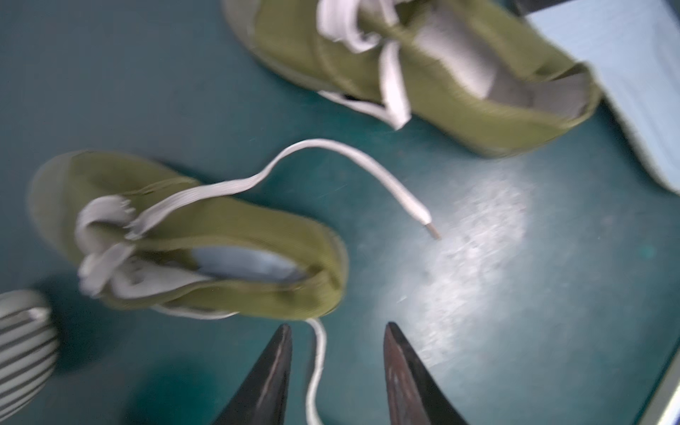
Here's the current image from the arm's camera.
how far is the shoe @ (315, 45) away from the gripper tips
Give it in centimetres. -> Roughly 16.1 centimetres
